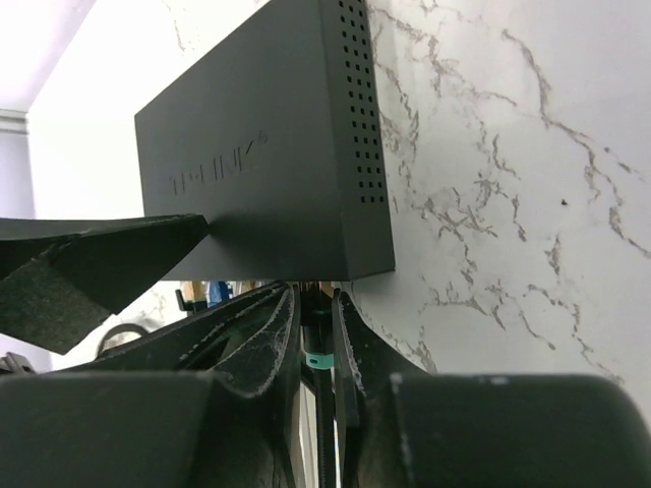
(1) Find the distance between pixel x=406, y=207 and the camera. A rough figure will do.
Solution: Maybe 14 centimeters.
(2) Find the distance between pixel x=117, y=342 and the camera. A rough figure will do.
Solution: Maybe 35 centimeters.
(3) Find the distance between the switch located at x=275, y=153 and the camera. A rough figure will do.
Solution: Maybe 14 centimeters.
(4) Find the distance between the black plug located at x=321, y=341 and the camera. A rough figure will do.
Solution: Maybe 15 centimeters.
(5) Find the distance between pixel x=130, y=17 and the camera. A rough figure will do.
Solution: Maybe 29 centimeters.
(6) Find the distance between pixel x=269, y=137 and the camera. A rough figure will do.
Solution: Maybe 14 centimeters.
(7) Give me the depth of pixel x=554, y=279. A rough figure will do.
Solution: Maybe 11 centimeters.
